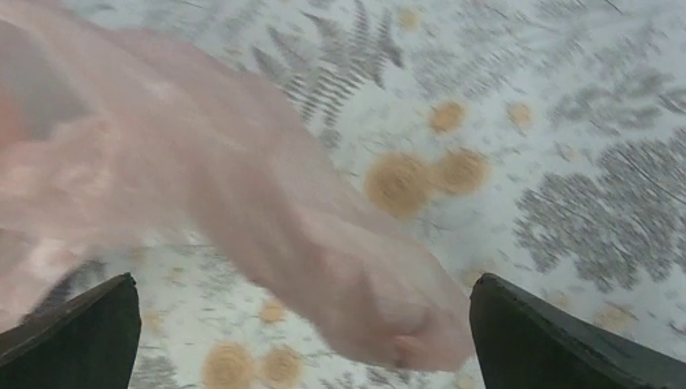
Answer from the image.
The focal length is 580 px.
Q1. What's the z-distance of the point at [307, 329] from the camera? Use centimetres.
A1. 38.0

Q2. What's the z-distance of the point at [143, 377] from the camera? Use centimetres.
A2. 41.7

Q3. What's the z-distance of the point at [669, 187] from the camera? Use centimetres.
A3. 32.5

Q4. What's the z-distance of the point at [631, 299] from the camera? Use centimetres.
A4. 31.7

Q5. What's the z-distance of the point at [511, 152] from the camera? Use centimetres.
A5. 36.2

